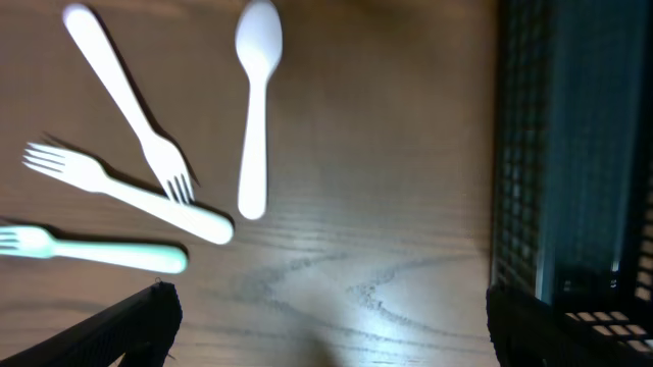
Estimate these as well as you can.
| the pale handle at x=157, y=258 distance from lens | 0.267 metres |
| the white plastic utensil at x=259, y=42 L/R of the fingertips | Left |
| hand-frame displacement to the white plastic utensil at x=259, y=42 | Left 0.049 metres / up 0.059 metres / forward 0.185 metres |
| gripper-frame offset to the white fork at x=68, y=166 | Left 0.203 metres / down 0.028 metres / forward 0.165 metres |
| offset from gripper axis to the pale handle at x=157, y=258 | Left 0.138 metres / down 0.099 metres |
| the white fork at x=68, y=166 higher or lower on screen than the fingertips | Higher |
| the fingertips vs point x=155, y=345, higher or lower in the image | Higher |
